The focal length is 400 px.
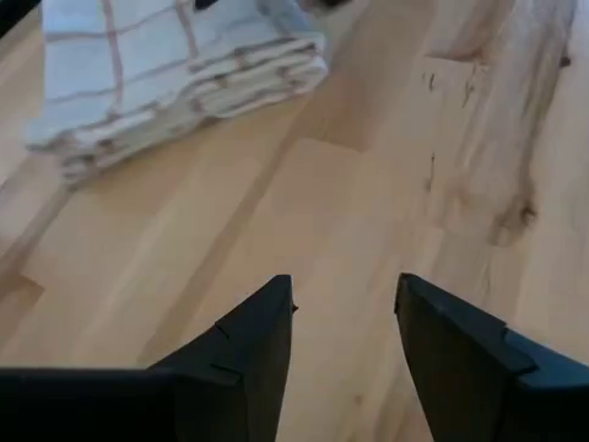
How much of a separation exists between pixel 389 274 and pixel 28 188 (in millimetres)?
234

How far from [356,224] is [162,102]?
0.14 m

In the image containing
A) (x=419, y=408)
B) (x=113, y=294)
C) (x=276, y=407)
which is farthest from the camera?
(x=113, y=294)

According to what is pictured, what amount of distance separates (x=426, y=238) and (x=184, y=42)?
200mm

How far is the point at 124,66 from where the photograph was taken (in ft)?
0.86

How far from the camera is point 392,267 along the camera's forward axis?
185 mm

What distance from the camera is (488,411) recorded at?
2.35 inches

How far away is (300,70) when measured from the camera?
24.9 cm

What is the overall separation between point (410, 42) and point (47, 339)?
27.3 cm

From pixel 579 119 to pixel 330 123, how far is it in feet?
0.43

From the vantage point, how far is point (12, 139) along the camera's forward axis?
0.28m

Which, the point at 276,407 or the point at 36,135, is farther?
the point at 36,135

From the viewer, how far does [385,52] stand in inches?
10.11

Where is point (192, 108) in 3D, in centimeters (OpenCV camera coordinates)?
(-6.4, -7.0, 24.9)

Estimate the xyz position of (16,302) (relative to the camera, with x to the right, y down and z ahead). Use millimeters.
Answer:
(-152, 45, 216)

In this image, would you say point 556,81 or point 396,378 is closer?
point 396,378

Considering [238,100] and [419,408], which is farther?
[238,100]

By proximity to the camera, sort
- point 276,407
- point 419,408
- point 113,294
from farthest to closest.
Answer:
point 113,294
point 419,408
point 276,407

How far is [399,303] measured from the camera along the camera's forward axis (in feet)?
0.33

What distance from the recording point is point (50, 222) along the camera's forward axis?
239 millimetres

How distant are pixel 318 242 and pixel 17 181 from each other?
0.688 feet

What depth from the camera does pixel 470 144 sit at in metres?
0.21

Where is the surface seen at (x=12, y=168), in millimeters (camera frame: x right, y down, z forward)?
(-192, -36, 270)
